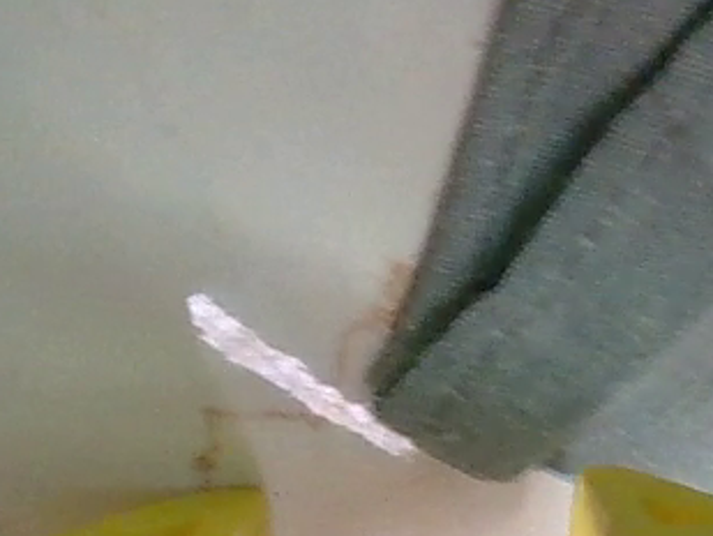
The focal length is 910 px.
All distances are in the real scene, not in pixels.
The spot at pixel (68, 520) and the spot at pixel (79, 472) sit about 0.6 cm from each other.
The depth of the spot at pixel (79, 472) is 8.5 cm.
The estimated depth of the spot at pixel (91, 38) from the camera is 6.3 cm.
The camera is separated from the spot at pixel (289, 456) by 8.9 cm.
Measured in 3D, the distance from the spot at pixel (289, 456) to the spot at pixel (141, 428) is 1.4 cm.
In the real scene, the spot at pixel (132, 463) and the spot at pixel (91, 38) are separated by 4.1 cm, point to point.
